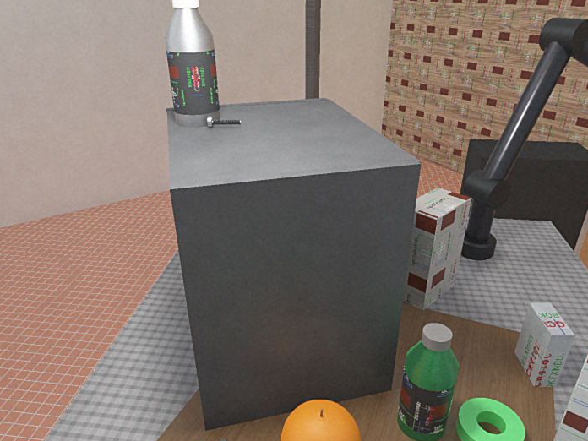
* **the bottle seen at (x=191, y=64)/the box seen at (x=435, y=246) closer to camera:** The bottle.
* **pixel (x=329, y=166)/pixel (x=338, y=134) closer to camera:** Pixel (x=329, y=166).
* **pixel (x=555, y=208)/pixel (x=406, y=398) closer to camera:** Pixel (x=406, y=398).
